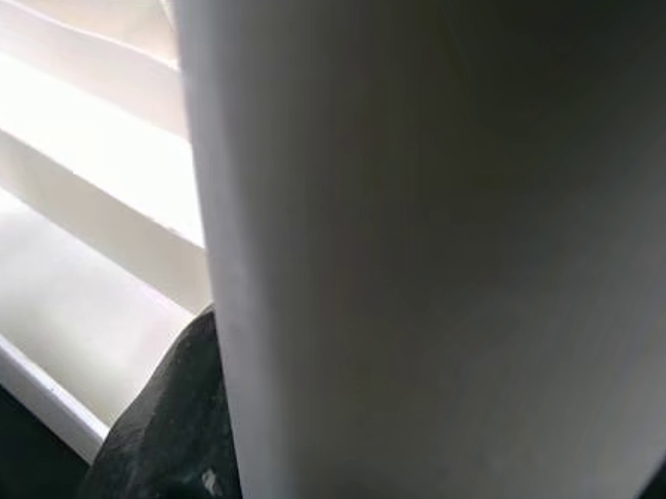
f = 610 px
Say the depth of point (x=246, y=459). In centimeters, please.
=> 6.5
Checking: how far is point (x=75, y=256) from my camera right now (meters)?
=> 0.208
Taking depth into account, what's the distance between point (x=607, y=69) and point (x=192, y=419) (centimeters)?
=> 5.0
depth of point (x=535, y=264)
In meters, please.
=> 0.053
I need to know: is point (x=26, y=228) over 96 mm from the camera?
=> Yes.
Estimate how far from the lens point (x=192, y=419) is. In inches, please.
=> 2.4
